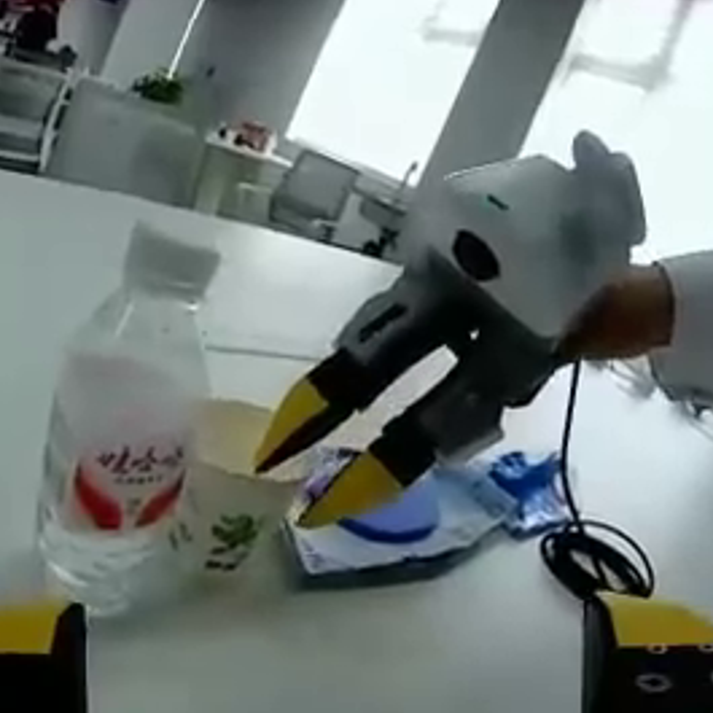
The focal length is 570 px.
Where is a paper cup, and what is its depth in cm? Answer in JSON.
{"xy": [230, 504], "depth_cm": 25.3}
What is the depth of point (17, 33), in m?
4.877
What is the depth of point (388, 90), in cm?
381.0
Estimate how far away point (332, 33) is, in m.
4.342
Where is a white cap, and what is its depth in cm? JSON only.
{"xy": [165, 262], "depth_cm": 17.8}
